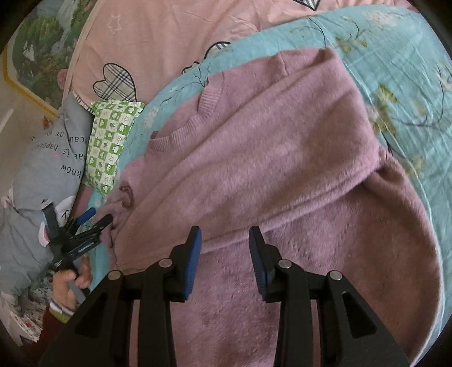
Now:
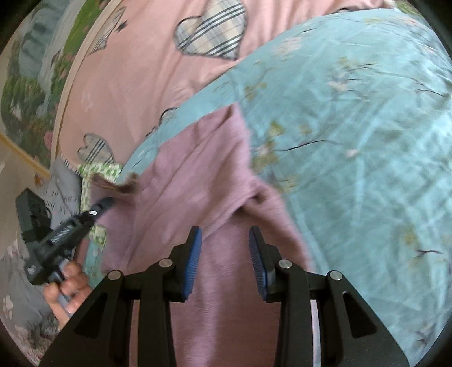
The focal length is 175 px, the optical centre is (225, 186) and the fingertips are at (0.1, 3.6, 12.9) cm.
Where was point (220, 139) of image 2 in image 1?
[318, 80]
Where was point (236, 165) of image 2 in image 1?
[356, 117]
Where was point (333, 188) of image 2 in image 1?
out of view
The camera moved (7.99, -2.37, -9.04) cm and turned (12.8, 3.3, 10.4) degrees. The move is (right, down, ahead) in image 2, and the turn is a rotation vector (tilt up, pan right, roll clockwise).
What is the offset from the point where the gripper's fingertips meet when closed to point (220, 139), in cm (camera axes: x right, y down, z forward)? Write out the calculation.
Match in image 1: (318, 80)
Lens distortion: too large to triangulate
Estimated depth ≈ 25.6 cm
Right of the camera ≈ -0.7 cm
Down from the camera ≈ -7.1 cm
Offset = (right, down, depth) − fingertips = (-0.7, -7.1, 25.6) − (0.1, 3.6, 12.9) = (-0.8, -10.7, 12.7) cm
Between the fingers? no
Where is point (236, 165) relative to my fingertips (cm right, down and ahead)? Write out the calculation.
Match in image 1: (356, 117)
Lens distortion: too large to triangulate
Estimated depth ≈ 21.7 cm
Right of the camera = (x − centre x) × depth ÷ focal length = (236 − 225) × 21.7 ÷ 175 = 1.4 cm
Down from the camera = (y − centre y) × depth ÷ focal length = (165 − 186) × 21.7 ÷ 175 = -2.6 cm
Offset = (right, down, depth) − fingertips = (1.4, -2.6, 21.7) − (0.1, 3.6, 12.9) = (1.3, -6.2, 8.8) cm
Between the fingers? no
